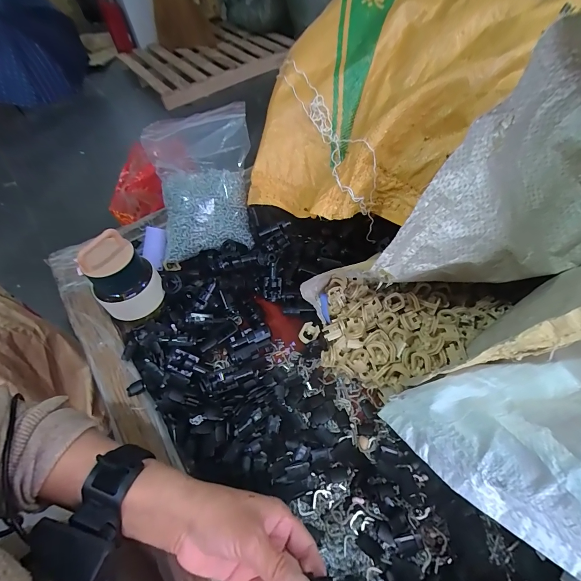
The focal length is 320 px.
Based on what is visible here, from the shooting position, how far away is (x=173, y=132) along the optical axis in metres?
0.44

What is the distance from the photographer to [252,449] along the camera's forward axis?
0.34m

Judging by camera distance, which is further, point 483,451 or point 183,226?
point 183,226

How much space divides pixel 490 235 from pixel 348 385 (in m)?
0.22

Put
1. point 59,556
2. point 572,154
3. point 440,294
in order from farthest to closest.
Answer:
point 440,294 > point 572,154 > point 59,556

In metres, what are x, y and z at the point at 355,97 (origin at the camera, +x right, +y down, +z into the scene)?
(0.087, -0.256, 0.426)

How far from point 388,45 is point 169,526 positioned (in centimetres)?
55.6

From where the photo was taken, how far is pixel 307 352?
1.322ft

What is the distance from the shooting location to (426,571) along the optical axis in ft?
0.89

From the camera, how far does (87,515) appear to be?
24.5cm

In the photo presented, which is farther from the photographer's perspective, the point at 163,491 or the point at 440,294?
the point at 440,294

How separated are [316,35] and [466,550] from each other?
0.60 meters

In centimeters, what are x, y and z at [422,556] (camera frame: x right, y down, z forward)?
(11.5, 23.1, 27.9)

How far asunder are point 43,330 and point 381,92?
88.8cm

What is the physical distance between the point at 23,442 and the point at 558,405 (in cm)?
41.6

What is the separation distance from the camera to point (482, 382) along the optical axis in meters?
0.28

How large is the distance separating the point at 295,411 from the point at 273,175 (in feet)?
1.04

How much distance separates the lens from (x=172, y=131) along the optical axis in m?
0.43

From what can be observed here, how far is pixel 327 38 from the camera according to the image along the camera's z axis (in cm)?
42.1

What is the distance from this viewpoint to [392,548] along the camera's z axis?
0.28 metres

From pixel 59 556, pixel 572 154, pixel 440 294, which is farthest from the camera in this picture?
pixel 440 294

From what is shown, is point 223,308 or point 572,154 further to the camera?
point 223,308

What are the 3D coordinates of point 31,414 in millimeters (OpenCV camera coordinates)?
(-224, 107, 277)
